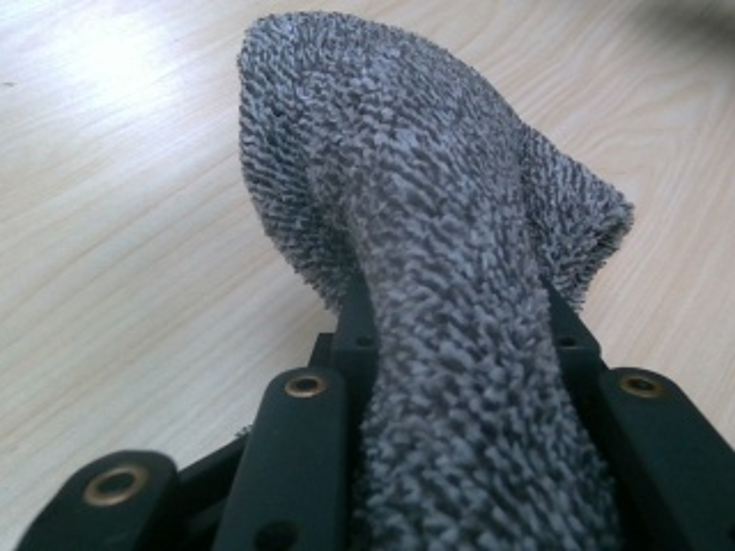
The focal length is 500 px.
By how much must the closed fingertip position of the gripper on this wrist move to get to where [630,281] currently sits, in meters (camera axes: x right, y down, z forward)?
(0.094, -0.005, 0.089)

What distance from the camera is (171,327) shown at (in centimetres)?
17.5

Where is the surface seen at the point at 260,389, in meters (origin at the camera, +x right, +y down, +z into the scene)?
(-0.035, 0.038, 0.167)

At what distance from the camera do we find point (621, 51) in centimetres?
29.0

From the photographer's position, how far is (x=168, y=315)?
178mm

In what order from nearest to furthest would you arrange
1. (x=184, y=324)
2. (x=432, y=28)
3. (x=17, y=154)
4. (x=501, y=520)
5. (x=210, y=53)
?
1. (x=501, y=520)
2. (x=184, y=324)
3. (x=17, y=154)
4. (x=210, y=53)
5. (x=432, y=28)

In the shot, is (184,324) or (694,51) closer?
(184,324)

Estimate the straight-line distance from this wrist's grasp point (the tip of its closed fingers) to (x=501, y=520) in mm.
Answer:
63

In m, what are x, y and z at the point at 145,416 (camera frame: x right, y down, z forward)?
(-0.069, 0.044, 0.160)

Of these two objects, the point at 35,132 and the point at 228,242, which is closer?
the point at 228,242

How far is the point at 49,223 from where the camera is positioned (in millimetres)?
193

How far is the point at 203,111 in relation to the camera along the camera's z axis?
23.1cm

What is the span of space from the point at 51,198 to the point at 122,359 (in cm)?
7.7

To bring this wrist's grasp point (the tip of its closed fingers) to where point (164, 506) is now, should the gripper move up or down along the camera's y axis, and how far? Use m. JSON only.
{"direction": "down", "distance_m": 0.020}

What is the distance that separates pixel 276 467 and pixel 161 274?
0.473 feet

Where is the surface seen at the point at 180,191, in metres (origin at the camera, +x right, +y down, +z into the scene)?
(-0.075, -0.034, 0.206)

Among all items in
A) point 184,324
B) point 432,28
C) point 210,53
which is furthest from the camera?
point 432,28

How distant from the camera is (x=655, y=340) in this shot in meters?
0.188

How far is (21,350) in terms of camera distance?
0.167m

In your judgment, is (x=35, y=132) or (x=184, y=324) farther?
(x=35, y=132)

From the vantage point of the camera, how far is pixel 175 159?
8.47 inches

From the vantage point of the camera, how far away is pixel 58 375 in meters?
0.164

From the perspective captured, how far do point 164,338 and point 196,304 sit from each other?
16 mm

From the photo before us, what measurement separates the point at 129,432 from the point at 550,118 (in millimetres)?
231

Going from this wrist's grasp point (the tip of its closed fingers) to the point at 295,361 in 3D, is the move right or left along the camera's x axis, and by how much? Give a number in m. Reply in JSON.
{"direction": "left", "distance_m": 0.041}

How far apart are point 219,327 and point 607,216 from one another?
0.129 meters

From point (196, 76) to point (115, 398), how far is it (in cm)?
15.6
